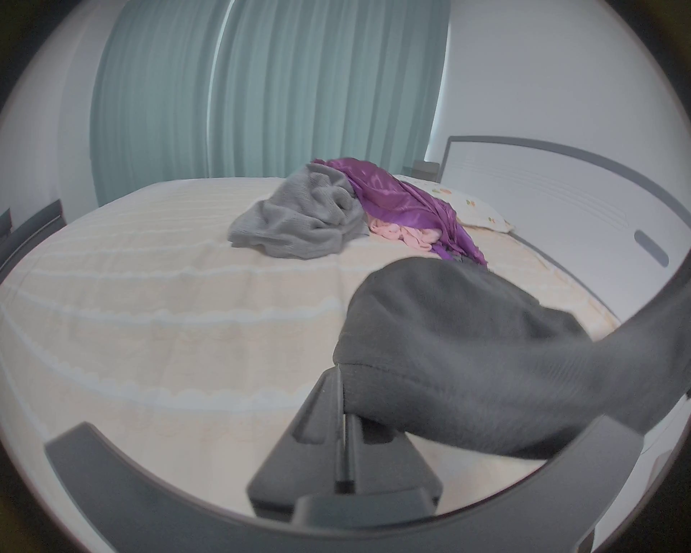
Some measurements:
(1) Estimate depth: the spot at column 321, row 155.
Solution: 48.9 in
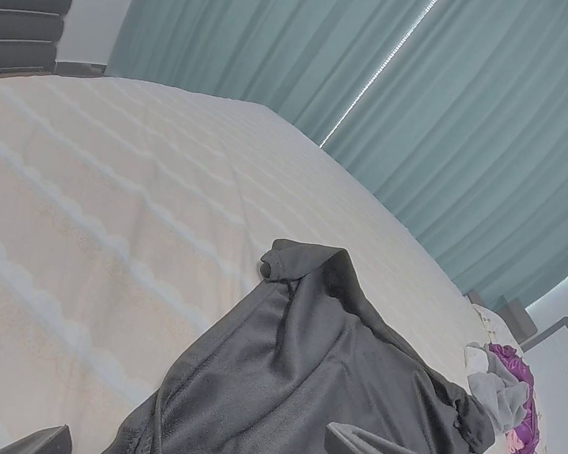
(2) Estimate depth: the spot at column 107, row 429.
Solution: 3.9 in
